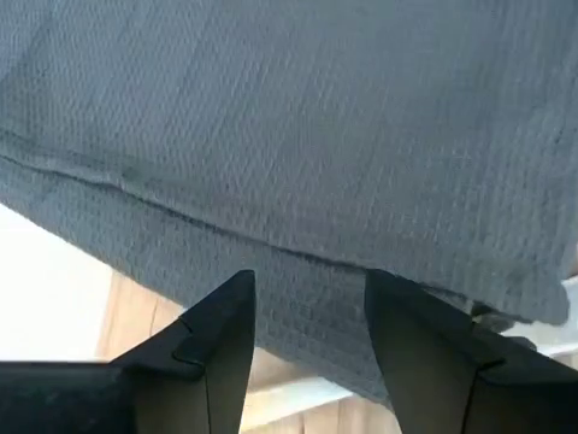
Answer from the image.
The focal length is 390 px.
Relative to the camera, point (541, 336) is deeper than point (428, 320) by 5.3 centimetres.
Point (408, 19) lies at roughly 16.2 centimetres from the camera.
Point (403, 118) has a depth from the camera of 15.2 centimetres.
distance from point (403, 118) to point (573, 153) is roughly 5.8 centimetres
Looking through the camera, point (340, 351) is about 13.3 centimetres away.
Looking through the camera, point (573, 153) is about 14.0 centimetres away.
Point (418, 185) is at a depth of 14.5 centimetres.
